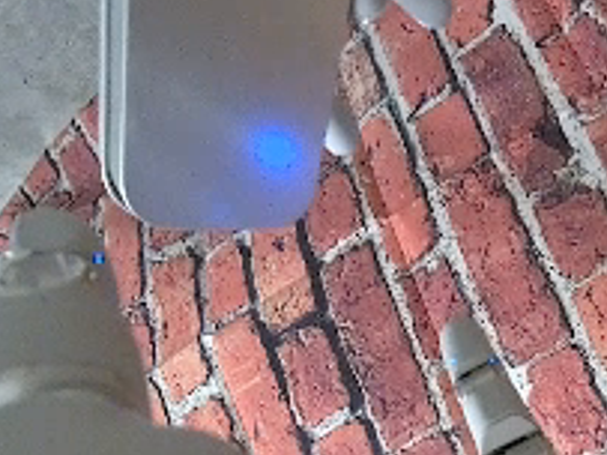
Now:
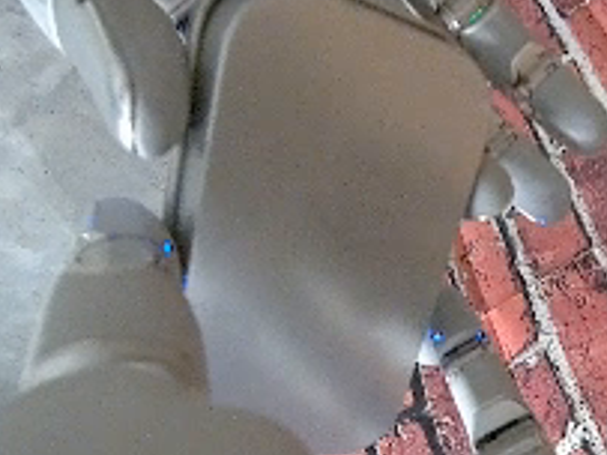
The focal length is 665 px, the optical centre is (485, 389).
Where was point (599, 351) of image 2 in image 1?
[496, 255]
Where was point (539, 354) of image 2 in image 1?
[439, 259]
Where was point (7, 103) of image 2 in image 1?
out of view
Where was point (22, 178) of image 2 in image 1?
out of view
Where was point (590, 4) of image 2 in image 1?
out of view
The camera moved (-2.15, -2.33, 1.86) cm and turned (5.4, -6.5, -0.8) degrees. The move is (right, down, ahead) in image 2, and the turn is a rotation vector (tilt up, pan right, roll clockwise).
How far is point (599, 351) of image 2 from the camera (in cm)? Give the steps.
Match in image 1: (496, 255)
Lens distortion: small, but non-square pixels can throw off triangulation
Estimated depth ≈ 58.3 cm
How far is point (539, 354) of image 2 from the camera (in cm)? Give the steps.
Match in image 1: (439, 259)
Lens distortion: small, but non-square pixels can throw off triangulation
Estimated depth ≈ 60.8 cm
